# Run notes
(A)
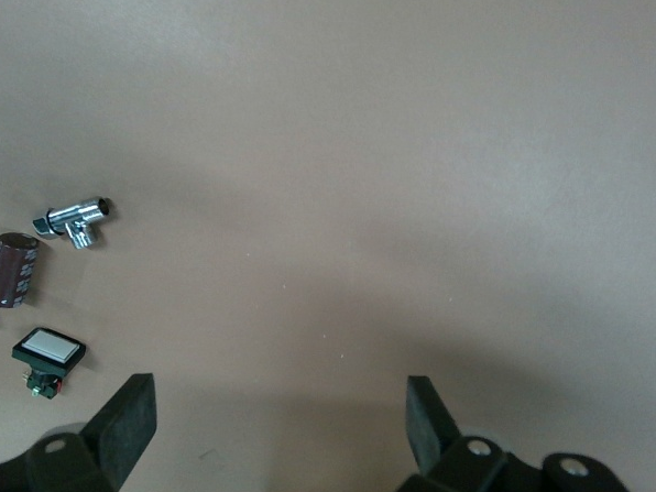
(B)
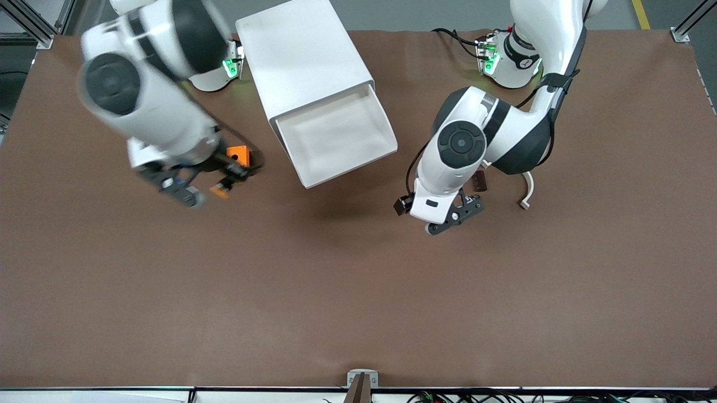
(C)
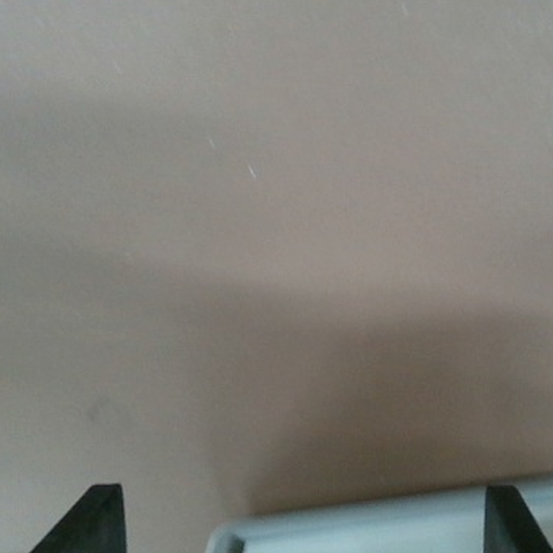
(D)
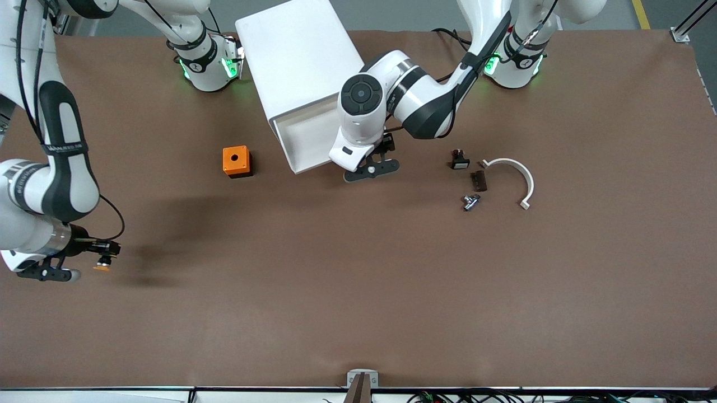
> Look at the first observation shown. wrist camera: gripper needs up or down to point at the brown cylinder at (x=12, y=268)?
Up
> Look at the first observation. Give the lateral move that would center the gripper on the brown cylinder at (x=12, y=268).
241 mm left
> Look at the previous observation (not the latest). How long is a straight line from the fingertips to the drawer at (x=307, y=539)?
Roughly 217 mm
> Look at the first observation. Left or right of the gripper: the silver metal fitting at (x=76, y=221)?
Left
